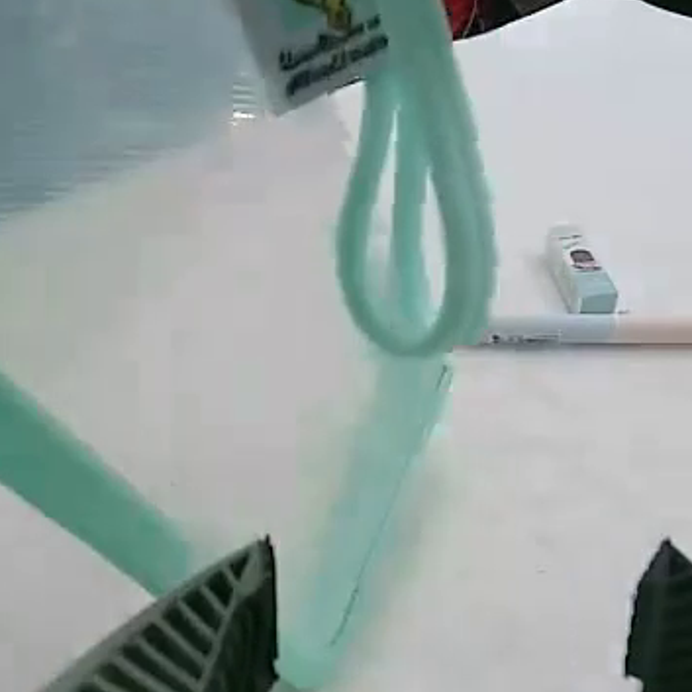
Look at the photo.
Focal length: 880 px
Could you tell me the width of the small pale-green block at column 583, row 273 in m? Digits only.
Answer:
0.022
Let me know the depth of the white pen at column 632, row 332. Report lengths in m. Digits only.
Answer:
0.374
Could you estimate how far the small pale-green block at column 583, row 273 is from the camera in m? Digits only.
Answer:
0.396
